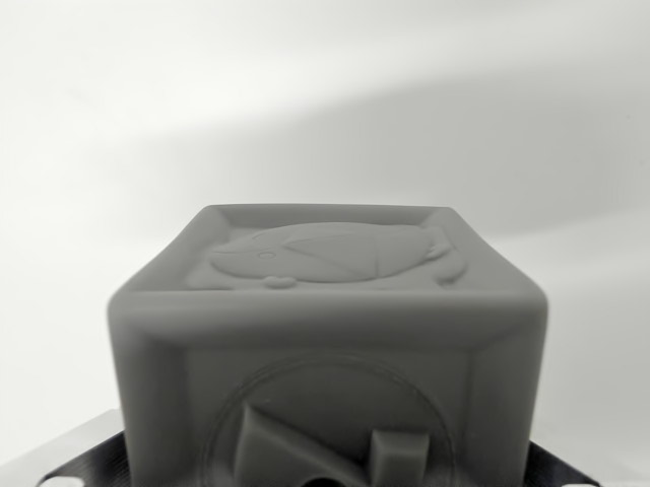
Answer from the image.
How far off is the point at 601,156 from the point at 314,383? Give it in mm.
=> 185 mm
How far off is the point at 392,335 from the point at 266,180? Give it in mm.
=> 154 mm
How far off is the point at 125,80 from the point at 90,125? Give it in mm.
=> 23 mm
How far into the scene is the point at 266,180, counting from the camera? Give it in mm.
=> 212 mm
